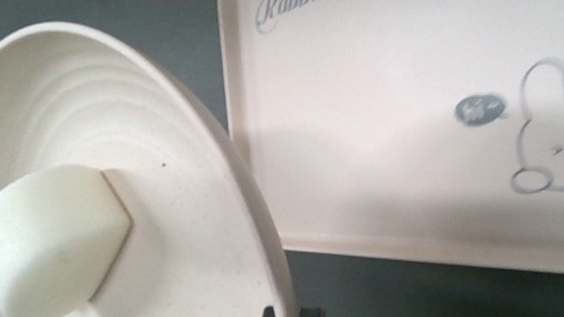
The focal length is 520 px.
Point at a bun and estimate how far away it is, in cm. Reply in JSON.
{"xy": [45, 246], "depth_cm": 17.5}
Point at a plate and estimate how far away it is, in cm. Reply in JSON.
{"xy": [195, 268], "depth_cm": 18.5}
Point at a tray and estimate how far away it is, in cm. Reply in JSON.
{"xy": [446, 29], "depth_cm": 27.8}
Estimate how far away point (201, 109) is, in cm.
14.0
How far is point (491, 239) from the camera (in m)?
0.267
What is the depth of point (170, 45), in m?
0.481
